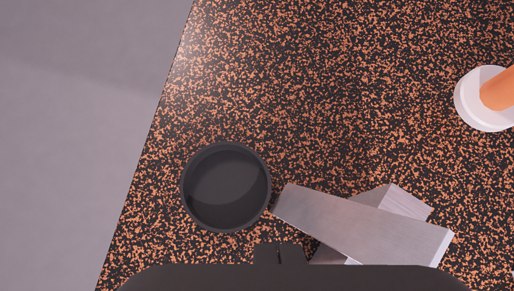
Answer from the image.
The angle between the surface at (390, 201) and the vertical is 90°.
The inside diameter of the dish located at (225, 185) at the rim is 10.6 centimetres.
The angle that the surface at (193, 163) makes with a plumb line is 11°.
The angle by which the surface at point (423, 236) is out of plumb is 24°.
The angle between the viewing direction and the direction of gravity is 13°.
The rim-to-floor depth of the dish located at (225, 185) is 2.0 centimetres.
